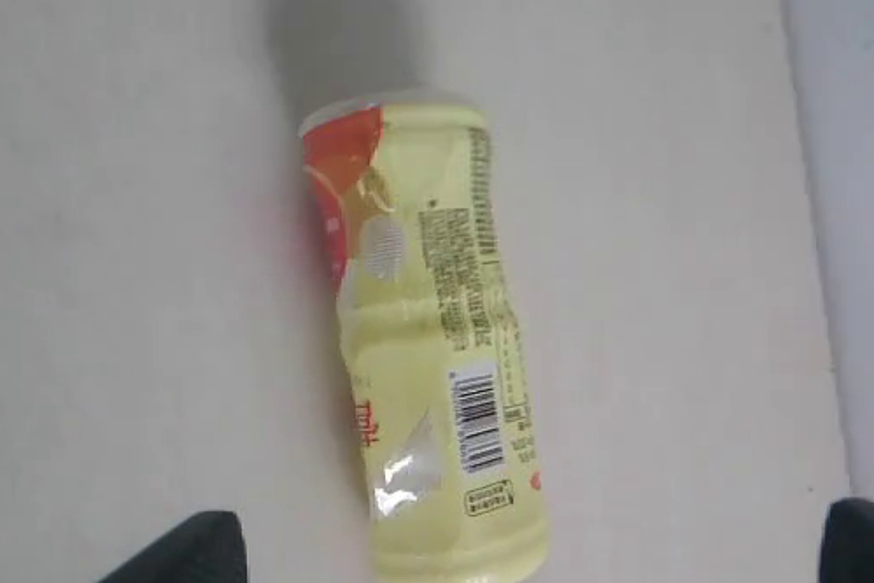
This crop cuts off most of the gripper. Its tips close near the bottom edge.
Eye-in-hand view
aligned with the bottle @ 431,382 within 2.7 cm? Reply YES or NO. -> NO
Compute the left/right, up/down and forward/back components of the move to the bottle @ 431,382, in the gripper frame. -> 2.9 cm left / 3.7 cm down / 14.7 cm forward
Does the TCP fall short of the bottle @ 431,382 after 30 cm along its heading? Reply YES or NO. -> NO
